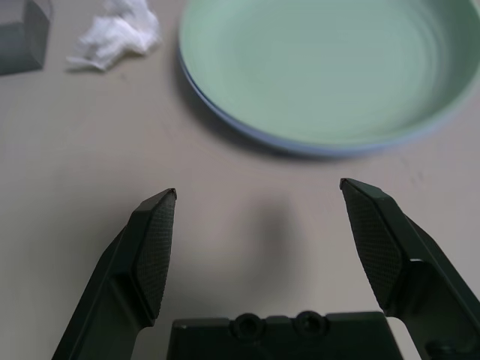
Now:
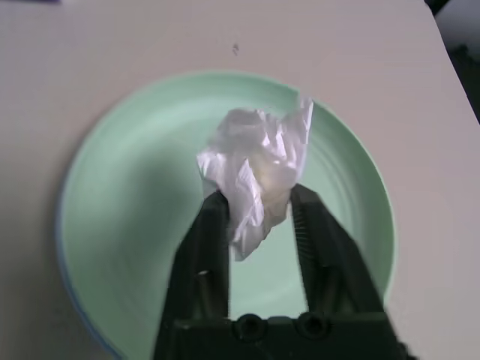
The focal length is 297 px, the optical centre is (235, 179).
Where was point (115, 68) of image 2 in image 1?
out of view
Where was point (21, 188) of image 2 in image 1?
[158, 50]
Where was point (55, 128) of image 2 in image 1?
[176, 14]
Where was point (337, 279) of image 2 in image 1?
on the gripper
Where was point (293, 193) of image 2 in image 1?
on the gripper
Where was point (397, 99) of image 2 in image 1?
out of view
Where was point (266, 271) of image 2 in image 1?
[358, 93]
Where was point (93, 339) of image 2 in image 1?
[214, 137]
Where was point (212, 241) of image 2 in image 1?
on the gripper
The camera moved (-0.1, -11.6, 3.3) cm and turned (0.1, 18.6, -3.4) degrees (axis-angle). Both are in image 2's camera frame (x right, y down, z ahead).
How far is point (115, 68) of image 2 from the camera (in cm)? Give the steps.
Same point in image 1: out of view, so can't triangulate
Estimated depth ≈ 23.1 cm
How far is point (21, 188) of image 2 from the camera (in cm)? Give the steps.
Same point in image 1: (158, 50)
Lens distortion: small
Without the rotation = (158, 50) rotated by (-0.1, -18.6, 3.4) degrees = (51, 23)
Disparity in y = 23 − 188 = -165 px
Pixels from centre = 23 − 179 = -156 px
Depth = (focal length × move down − pixels from centre × move ahead) ÷ disparity = (297 × (-11.6) − (-156) × 3.3) ÷ (-165) = (-3445.2 − (-514.8)) ÷ (-165) = -2930.4 ÷ (-165) = 17.8 cm
